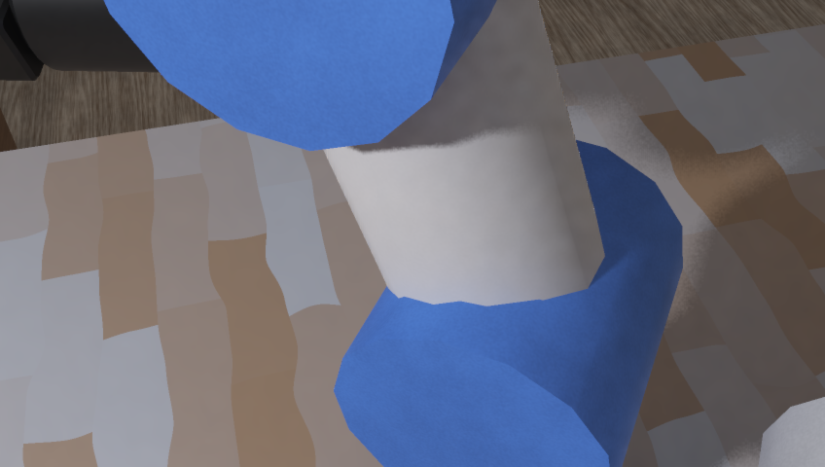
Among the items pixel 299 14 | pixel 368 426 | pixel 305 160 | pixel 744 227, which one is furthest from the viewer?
pixel 305 160

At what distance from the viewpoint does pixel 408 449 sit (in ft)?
0.815

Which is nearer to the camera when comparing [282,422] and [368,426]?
[368,426]

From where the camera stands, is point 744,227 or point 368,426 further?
point 744,227

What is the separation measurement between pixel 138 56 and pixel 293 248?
223 millimetres

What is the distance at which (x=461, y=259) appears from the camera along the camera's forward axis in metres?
0.207

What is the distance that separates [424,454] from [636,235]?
8.4 centimetres

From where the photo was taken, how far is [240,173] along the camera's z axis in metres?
0.546

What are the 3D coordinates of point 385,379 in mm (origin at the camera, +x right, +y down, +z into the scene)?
(-7, 38, 229)

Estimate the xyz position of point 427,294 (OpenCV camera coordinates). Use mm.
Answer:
(4, 15, 218)

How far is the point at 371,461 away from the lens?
15.97 inches

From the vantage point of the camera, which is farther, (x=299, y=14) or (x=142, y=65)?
(x=142, y=65)

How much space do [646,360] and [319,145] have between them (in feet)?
0.373

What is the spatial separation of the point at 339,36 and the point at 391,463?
142 mm

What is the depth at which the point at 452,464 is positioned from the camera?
0.243m

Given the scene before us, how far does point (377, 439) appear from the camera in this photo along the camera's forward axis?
25.1 centimetres

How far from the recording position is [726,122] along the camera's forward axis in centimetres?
57.9

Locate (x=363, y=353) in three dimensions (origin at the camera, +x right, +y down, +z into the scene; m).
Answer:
(-0.012, 0.030, 0.225)

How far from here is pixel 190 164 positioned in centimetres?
55.2

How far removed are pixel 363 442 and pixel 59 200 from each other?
346 millimetres

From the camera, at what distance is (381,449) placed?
25.4 centimetres

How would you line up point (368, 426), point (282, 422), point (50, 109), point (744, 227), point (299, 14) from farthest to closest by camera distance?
point (50, 109) > point (744, 227) > point (282, 422) > point (368, 426) > point (299, 14)

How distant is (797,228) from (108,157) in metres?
0.416
